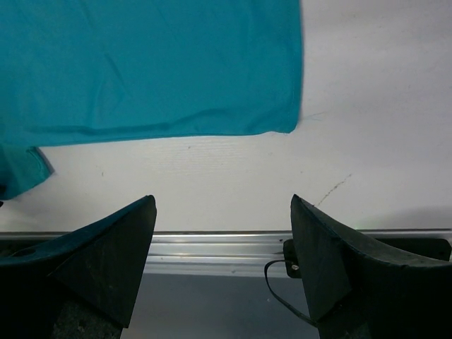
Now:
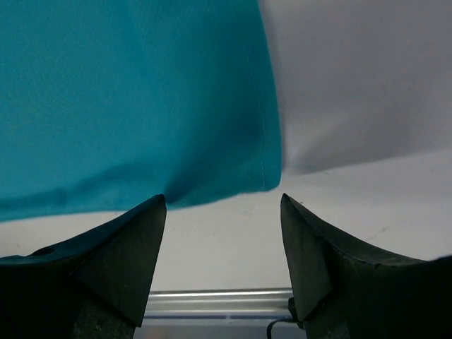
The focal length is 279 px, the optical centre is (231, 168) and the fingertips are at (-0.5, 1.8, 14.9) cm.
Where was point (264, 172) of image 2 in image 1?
[289, 118]
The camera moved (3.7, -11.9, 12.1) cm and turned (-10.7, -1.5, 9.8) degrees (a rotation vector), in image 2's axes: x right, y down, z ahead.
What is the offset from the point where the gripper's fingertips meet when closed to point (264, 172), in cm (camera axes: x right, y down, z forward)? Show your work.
In image 1: (289, 118)
Lens distortion: small
Without the rotation = (289, 118) rotated by (10.7, 1.5, -9.8) degrees = (286, 51)
Shift in y = 51 - 172 = -121 px
Pixels from centre = 51 - 168 = -117 px
Depth = (focal length · move down - pixels from centre · move ahead) / shift = (279 · (-11.9) - (-117) · 12.1) / (-121) = (-3320.1 - (-1415.7)) / (-121) = -1904.4 / (-121) = 15.7 cm
Right of the camera = (x - centre x) · depth / focal length = (264 - 231) · 15.7 / 279 = 1.9 cm
Down from the camera = (y - centre y) · depth / focal length = (172 - 168) · 15.7 / 279 = 0.2 cm
From the fingertips = (right, down, depth) - fingertips = (1.9, 0.2, 15.7) - (-0.5, 1.8, 14.9) = (2.4, -1.6, 0.8) cm
Between the fingers? no
